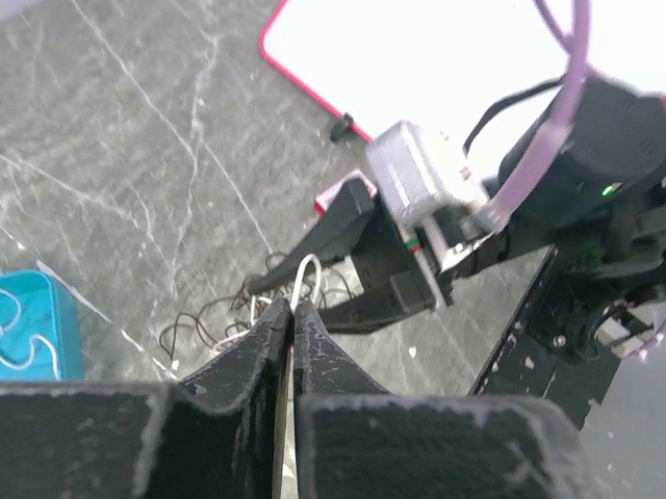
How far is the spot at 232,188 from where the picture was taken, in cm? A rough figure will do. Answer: I'd say 51cm.
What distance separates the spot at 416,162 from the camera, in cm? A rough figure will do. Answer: Roughly 19cm.
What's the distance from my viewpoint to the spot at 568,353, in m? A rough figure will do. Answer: I'd say 0.51m.
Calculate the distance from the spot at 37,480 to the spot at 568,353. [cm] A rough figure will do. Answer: Just about 57cm.
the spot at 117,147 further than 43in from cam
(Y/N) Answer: N
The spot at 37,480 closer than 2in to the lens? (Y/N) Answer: Y
